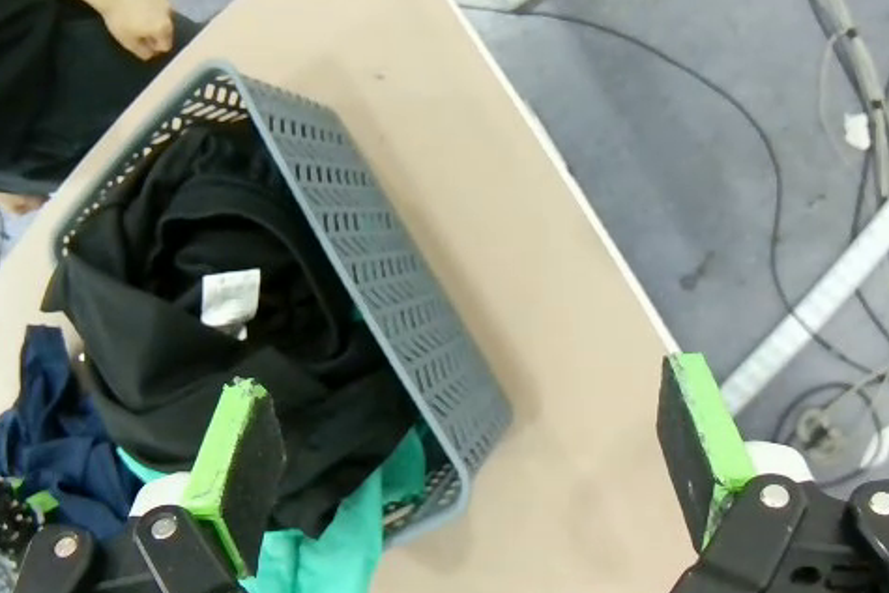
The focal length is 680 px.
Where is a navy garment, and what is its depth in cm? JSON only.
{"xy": [47, 442], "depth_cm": 54.0}
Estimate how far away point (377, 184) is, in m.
0.48
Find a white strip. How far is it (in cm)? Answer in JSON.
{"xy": [867, 249], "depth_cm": 113.7}
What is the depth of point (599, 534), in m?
0.45
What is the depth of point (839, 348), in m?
1.17
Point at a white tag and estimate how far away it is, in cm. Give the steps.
Location: (227, 292)
Opposite edges: (229, 327), (231, 271)
Apparent span = sqrt((231 - 229)^2 + (327 - 271)^2) = 56 px
Physical span ≈ 3.2 cm
Distance from the camera = focal length * physical span / apparent span = 680 * 3.2 / 56 = 38.9 cm
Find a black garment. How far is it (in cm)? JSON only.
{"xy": [210, 206], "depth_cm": 35.8}
